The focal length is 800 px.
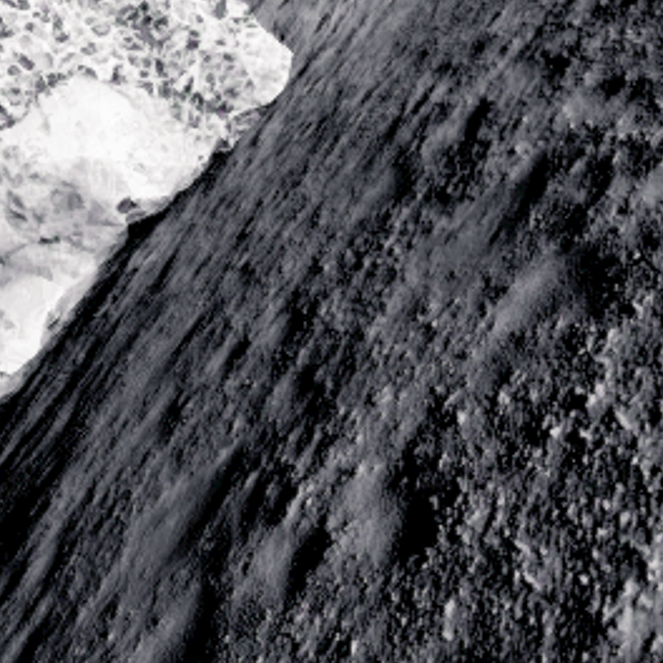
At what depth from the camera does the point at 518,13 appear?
36.2 ft

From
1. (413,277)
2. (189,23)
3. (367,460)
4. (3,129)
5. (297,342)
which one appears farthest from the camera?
(189,23)

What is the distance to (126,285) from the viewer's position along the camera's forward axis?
16.8 metres

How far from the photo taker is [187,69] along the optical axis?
1603cm

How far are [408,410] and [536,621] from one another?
233cm

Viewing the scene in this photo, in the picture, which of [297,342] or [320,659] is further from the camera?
[297,342]

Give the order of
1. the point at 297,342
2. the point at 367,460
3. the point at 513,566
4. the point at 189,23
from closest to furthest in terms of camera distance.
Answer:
1. the point at 513,566
2. the point at 367,460
3. the point at 297,342
4. the point at 189,23

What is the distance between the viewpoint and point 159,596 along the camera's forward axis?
7390 mm

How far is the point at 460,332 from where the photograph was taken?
6.85m

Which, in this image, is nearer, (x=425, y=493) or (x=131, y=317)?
(x=425, y=493)

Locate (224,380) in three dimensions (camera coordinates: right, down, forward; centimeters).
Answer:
(-133, 56, 972)

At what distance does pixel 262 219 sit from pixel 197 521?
630cm

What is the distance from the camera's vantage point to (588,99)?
8072 millimetres

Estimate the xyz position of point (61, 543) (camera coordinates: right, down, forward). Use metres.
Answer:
(-3.41, 2.62, 9.98)

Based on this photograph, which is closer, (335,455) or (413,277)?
(335,455)

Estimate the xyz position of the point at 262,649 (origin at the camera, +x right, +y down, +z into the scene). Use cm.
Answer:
(-53, 222, 590)

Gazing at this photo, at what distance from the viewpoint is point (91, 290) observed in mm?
17300

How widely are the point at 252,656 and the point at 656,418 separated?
319 cm

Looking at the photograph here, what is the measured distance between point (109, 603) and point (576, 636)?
5129mm

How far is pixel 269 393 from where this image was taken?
862 cm

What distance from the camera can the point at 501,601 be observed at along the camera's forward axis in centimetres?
477

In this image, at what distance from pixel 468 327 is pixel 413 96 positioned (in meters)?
6.02

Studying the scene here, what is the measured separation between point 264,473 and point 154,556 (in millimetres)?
1502
